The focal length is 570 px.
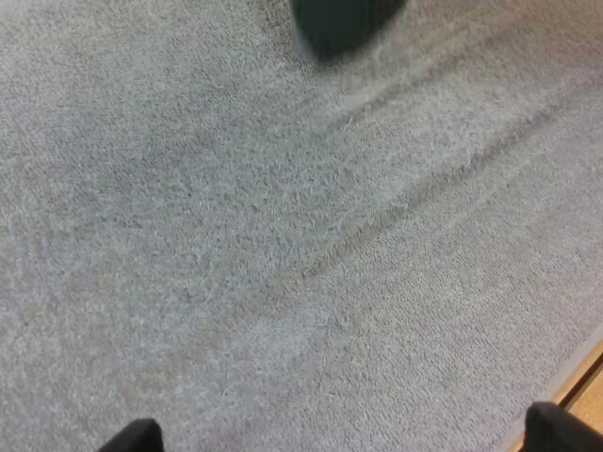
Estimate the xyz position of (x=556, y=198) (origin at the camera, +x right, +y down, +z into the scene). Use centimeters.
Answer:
(16.0, -2.5, 37.9)

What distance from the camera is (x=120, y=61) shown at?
12.19 inches

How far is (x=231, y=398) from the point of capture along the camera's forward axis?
279mm

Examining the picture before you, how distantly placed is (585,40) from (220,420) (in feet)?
1.222

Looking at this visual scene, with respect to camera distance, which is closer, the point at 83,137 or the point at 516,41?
the point at 83,137

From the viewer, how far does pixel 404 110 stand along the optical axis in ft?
1.187

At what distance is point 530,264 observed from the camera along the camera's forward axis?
0.363 m

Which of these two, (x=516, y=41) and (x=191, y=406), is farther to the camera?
(x=516, y=41)

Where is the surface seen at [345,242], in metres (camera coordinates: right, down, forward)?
(0.018, 0.004, 0.324)

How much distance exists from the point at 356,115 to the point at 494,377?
17.4cm

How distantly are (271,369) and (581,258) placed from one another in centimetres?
22.0

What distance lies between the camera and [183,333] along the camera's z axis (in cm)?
28.3

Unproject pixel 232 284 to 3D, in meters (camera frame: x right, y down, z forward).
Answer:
(-0.042, 0.026, 0.297)

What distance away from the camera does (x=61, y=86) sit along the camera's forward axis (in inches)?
11.59

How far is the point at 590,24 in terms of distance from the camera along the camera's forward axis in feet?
1.423

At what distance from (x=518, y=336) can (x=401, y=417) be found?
9.2 cm

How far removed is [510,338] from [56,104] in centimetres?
28.3

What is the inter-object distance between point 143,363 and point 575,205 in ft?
0.944

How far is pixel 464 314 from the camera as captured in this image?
13.28 inches

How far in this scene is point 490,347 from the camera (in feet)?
1.108
